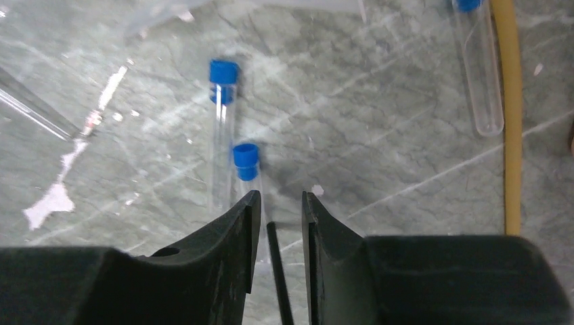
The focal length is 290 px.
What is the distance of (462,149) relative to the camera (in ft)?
0.547

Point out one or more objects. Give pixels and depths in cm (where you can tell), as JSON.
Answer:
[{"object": "glass rod", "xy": [34, 104]}, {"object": "amber tubing", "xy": [511, 115], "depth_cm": 15.5}]

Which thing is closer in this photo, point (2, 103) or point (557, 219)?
point (2, 103)

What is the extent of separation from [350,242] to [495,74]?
0.125 metres

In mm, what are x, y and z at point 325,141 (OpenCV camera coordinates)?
(18, -10, 159)

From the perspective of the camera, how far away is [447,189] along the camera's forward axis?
0.583ft

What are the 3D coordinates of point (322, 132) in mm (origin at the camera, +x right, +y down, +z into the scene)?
(16, -15, 156)

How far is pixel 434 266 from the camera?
3.3 centimetres

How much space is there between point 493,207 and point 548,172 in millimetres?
37

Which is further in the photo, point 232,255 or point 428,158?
point 428,158

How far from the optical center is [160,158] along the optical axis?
0.156 meters

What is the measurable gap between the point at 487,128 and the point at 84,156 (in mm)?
213

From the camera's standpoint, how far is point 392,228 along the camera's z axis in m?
0.187

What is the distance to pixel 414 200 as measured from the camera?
17.9cm

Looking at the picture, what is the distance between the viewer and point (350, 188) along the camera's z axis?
0.172 m

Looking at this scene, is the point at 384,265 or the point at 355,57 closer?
the point at 384,265

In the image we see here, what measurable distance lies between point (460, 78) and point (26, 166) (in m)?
0.231

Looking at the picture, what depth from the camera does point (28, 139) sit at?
0.147 metres
